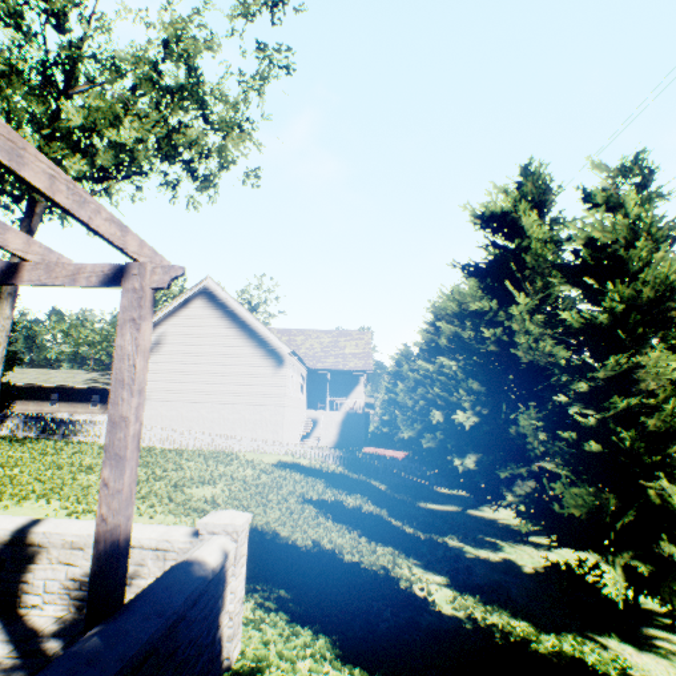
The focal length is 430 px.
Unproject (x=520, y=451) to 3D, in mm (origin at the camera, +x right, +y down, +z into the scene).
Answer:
(5495, 3460, 12711)

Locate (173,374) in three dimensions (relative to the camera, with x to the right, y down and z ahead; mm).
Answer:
(-10090, 2326, 25877)

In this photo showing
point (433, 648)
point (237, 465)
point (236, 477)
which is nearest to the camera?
point (433, 648)

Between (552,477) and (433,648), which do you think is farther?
(552,477)

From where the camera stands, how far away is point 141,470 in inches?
575

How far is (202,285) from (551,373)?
66.9 feet

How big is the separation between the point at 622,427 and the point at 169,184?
19.2m

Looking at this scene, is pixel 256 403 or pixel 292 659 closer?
pixel 292 659

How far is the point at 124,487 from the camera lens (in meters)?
2.61

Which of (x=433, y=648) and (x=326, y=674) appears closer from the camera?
(x=326, y=674)

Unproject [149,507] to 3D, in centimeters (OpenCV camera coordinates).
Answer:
(-456, 414, 1002)

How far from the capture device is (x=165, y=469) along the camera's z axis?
1514 cm

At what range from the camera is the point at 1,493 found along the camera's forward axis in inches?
383

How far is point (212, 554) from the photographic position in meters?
3.62

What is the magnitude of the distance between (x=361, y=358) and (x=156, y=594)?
3428cm

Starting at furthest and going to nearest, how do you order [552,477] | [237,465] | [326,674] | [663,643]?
1. [237,465]
2. [552,477]
3. [663,643]
4. [326,674]

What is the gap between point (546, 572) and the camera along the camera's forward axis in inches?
327

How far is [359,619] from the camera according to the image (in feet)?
20.4

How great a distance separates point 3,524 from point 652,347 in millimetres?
10597

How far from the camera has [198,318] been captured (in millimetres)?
26470

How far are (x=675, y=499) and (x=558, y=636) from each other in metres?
3.00

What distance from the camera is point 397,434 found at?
46389mm

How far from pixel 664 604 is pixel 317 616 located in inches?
226
